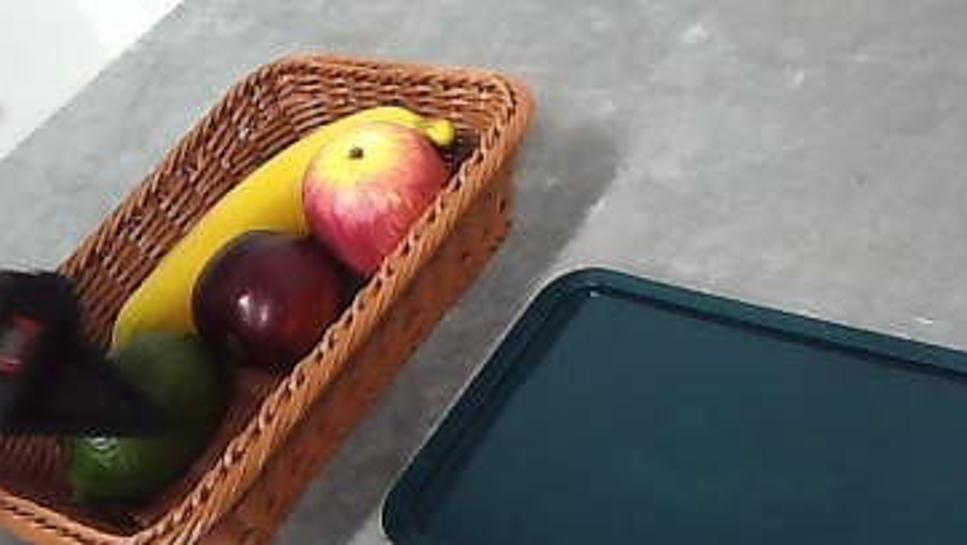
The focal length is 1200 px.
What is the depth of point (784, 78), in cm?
62.3
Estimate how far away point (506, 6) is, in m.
0.751
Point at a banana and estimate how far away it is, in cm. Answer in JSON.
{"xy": [268, 199], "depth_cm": 58.5}
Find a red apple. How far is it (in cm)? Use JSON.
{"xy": [383, 172], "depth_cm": 53.9}
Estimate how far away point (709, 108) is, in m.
0.626
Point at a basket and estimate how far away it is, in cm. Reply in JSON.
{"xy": [209, 524], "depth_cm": 45.2}
